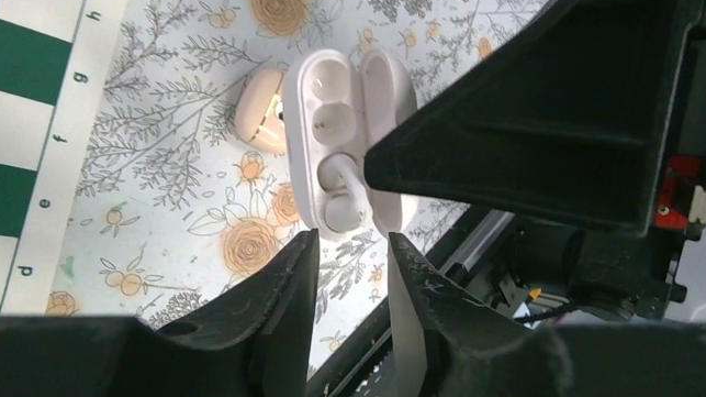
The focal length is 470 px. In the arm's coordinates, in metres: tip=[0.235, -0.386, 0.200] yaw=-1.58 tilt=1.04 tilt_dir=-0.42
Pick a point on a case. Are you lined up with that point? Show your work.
Case: pixel (324, 128)
Going straight down, the gripper lands at: (191, 220)
Offset right in the picture ≈ -0.001 m
Offset up in the picture ≈ 0.037 m
Picture right, in the arm's axes = (cos(yaw), sin(yaw)) = (cos(-1.58), sin(-1.58)) = (-0.009, -1.000)
Picture up, in the arm's axes = (-sin(yaw), cos(yaw)) = (1.000, -0.009)
Move = offset right × picture right + offset up × picture up = -0.001 × (-0.009, -1.000) + 0.037 × (1.000, -0.009) = (0.037, 0.001) m
Target = tip + move = (0.235, -0.386) + (0.037, 0.001) = (0.272, -0.385) m
Distance to move = √(0.037² + 0.001²) = 0.037 m
Lined up (within 0.02 m)? 0.037 ≥ 0.02, so no
